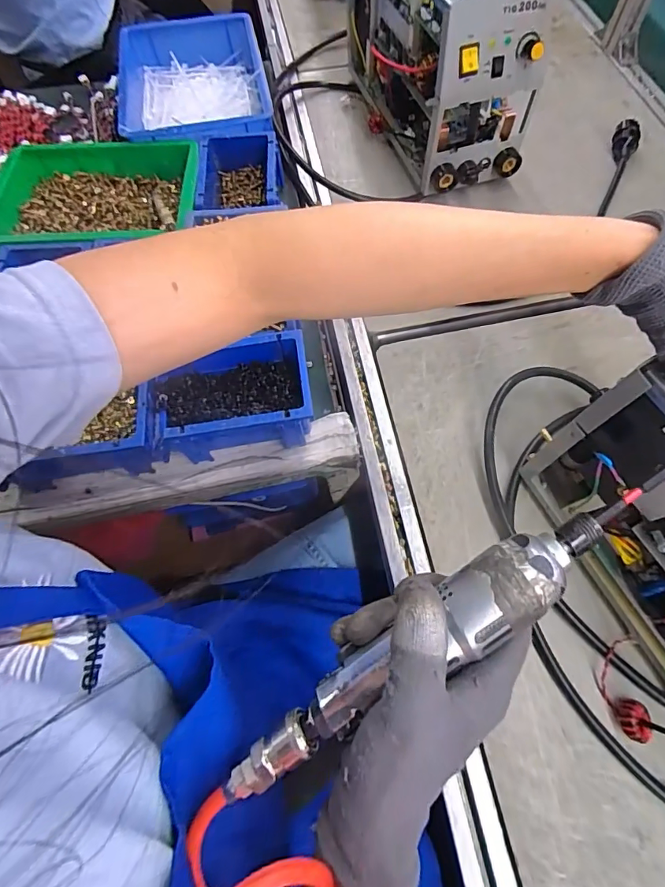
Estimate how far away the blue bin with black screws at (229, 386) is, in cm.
46.0
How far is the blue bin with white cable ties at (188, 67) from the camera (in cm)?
70.0
